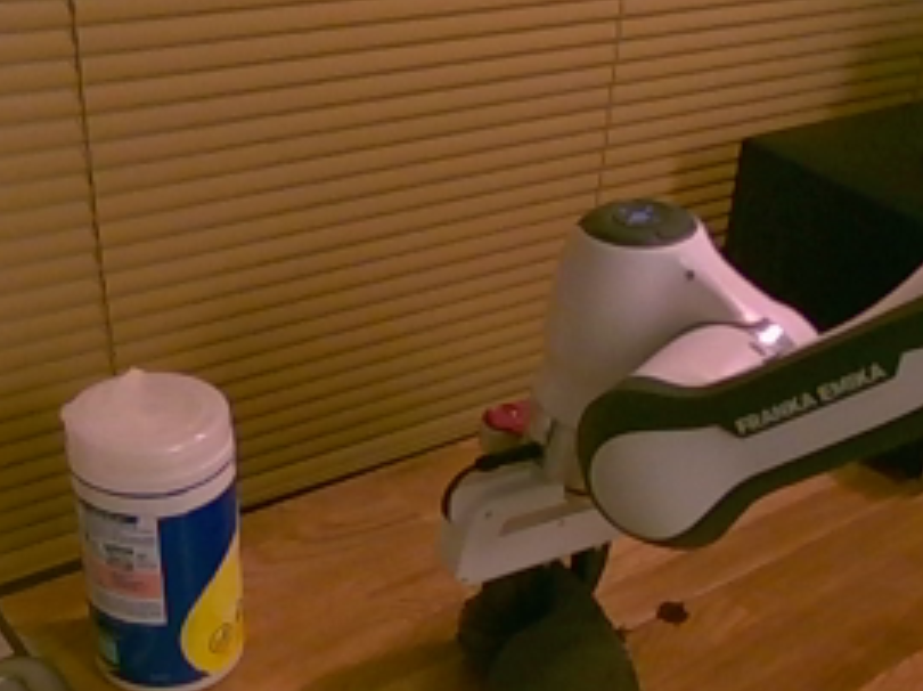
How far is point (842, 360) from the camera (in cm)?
64.7
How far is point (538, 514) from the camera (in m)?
0.893
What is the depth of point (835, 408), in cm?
65.8
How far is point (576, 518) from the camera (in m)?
0.912
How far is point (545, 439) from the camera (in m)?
0.864
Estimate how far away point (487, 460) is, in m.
0.855
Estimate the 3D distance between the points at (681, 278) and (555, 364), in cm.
10.3
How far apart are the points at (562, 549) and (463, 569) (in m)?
0.076
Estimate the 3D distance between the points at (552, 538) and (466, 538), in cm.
6.9
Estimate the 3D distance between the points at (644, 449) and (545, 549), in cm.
21.9
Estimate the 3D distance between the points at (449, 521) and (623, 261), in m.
0.215
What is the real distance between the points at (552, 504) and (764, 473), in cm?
22.8
